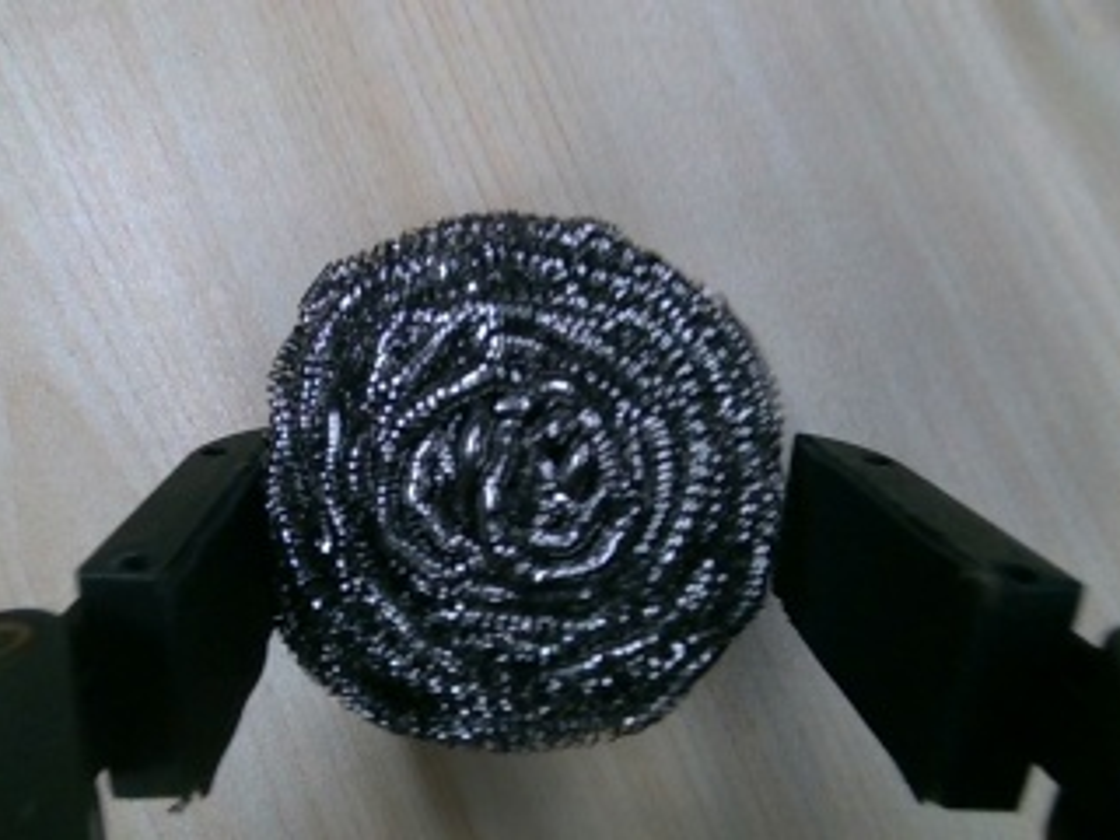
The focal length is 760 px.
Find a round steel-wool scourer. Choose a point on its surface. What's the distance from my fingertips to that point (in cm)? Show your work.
Where the fingertips would meet: at (516, 478), depth ≈ 11.2 cm
Round steel-wool scourer: at (526, 481), depth ≈ 8.1 cm
Ahead = object depth − fingertip depth = 8.1 − 11.2 = -3.1 cm
Right of the fingertips ≈ -0.1 cm
Down from the fingertips ≈ -0.2 cm
Straight-line distance = √(ahead² + right² + down²) = √((-3.1)² + (-0.1)² + (-0.2)²) = 3.1 cm
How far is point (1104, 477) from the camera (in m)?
0.107
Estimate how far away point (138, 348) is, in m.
0.113
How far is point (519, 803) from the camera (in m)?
0.113
